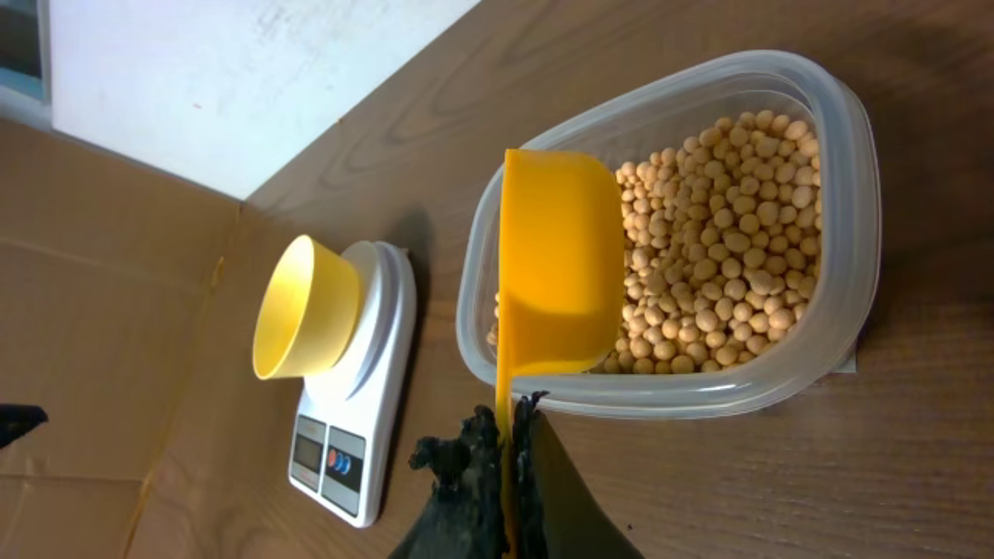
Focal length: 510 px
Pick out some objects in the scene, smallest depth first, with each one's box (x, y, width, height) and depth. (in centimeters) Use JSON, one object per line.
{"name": "clear plastic container", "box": [457, 51, 424, 367], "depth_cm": 19.1}
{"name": "yellow cup", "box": [253, 234, 109, 145], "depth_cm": 35.9}
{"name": "white kitchen scale", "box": [289, 241, 127, 287], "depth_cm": 39.6}

